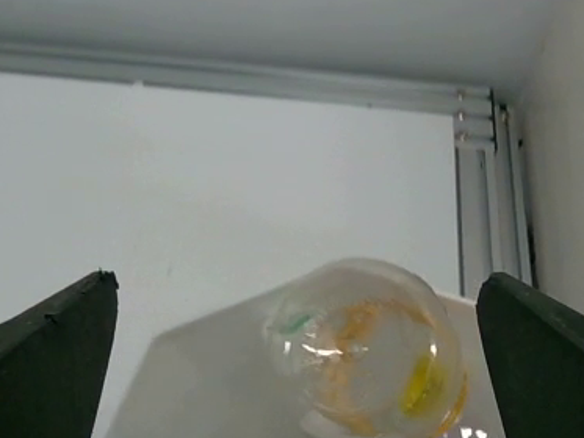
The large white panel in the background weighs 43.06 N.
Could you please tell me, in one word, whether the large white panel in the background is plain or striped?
Plain
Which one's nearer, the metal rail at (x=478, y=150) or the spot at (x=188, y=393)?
the spot at (x=188, y=393)
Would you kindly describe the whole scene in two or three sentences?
A see-through, rounded object with orange, yellow and green colouring appears between two dark gripper fingers. Behind it is a large white panel, with metal rails running along the top and down the right side. The surroundings are mostly white and grey.
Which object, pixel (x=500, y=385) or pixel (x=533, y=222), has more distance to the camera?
pixel (x=533, y=222)
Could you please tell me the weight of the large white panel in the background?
43.06 N
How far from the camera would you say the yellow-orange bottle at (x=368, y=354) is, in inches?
10.4 inches
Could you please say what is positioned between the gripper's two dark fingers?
A clear, rounded object
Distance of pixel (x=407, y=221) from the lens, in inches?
23.9 inches
